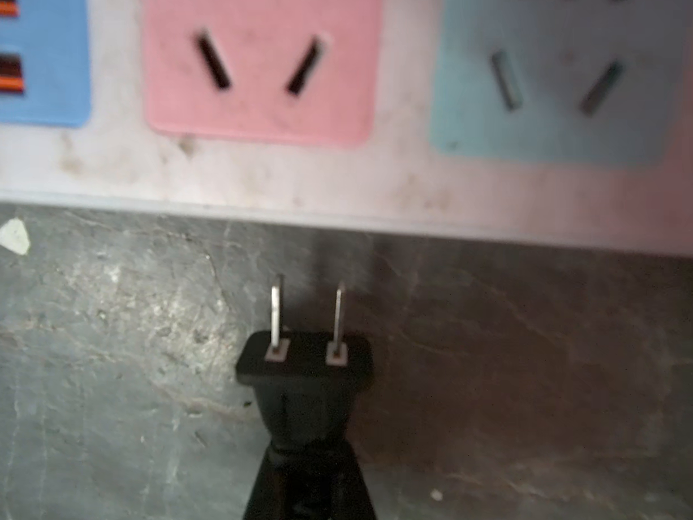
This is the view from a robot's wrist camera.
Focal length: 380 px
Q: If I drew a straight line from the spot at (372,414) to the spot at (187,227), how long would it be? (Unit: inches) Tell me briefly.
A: Roughly 2.5 inches in a straight line.
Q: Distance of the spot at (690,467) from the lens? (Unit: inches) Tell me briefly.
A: Around 4.2 inches.
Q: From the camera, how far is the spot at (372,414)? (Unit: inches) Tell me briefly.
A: 4.0 inches.
